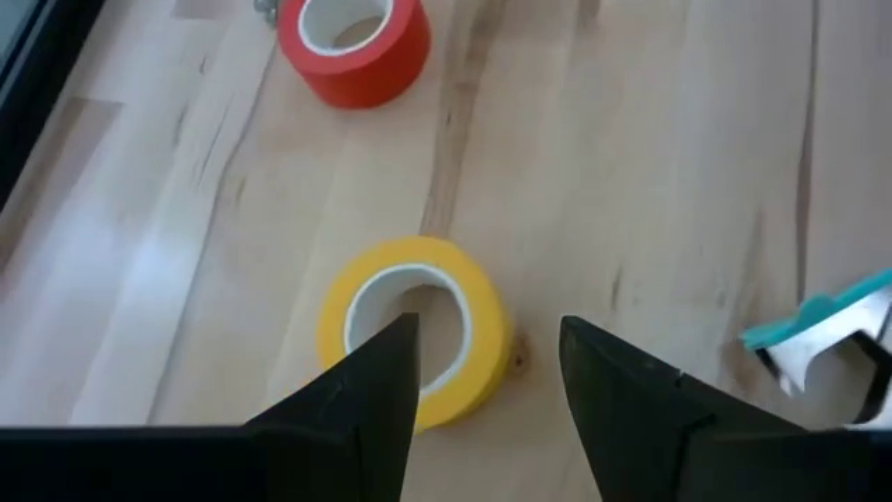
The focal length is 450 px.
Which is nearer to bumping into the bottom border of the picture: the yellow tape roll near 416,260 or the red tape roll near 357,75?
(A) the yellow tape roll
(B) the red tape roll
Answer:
A
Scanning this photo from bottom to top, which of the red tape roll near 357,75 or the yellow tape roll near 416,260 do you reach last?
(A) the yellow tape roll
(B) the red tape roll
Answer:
B
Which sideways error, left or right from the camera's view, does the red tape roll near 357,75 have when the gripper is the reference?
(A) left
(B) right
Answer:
A
